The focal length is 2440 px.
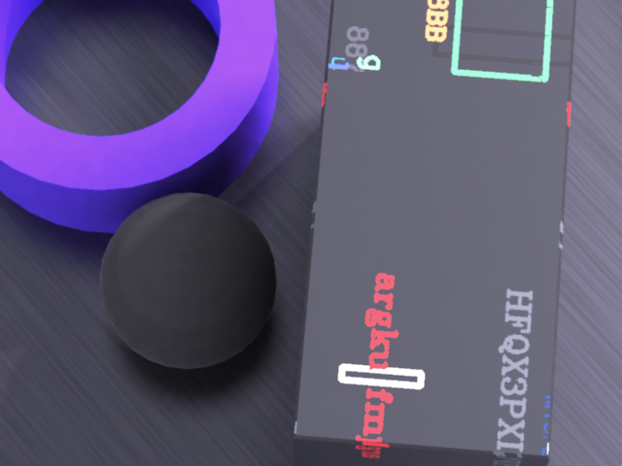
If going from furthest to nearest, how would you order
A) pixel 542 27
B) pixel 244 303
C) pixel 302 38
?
pixel 302 38 > pixel 244 303 > pixel 542 27

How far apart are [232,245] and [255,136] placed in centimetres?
5.9

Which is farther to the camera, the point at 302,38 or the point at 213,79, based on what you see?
the point at 302,38

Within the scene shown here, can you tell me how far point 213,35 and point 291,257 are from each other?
0.084 metres

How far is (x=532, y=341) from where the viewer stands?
60.2cm

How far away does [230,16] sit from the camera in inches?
31.11

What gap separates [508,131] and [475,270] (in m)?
0.038

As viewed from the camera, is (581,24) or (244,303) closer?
(244,303)

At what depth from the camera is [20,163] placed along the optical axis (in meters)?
0.776

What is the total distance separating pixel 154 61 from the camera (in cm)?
83.7

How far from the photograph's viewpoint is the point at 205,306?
2.489 ft

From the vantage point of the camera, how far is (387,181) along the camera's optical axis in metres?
0.614

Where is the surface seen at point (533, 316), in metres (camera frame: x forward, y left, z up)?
(0.604, -0.055, -0.021)

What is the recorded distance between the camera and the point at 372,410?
1.959 feet

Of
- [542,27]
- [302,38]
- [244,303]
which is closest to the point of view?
[542,27]

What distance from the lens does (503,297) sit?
605 millimetres

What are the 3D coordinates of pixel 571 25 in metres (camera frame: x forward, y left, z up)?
(0.626, -0.067, 0.053)

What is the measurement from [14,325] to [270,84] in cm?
11.7

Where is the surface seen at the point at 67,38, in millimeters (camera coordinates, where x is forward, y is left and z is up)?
(840, 84, 67)

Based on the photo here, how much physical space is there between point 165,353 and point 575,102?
0.171 metres

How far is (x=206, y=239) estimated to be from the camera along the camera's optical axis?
0.761 m

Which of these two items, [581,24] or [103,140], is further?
[581,24]

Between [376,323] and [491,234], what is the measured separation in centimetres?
3.7
